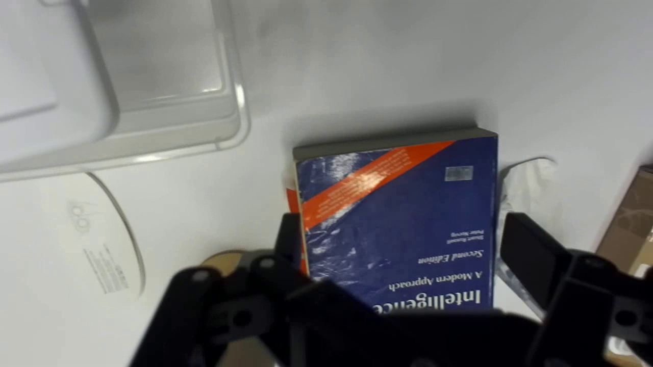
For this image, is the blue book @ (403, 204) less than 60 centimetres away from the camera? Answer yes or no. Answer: yes
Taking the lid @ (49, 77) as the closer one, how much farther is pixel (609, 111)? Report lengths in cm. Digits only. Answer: 17.2
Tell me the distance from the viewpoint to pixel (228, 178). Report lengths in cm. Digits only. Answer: 36.4
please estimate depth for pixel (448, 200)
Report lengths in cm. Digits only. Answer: 34.4
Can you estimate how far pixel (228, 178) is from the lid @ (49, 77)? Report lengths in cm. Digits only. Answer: 17.5
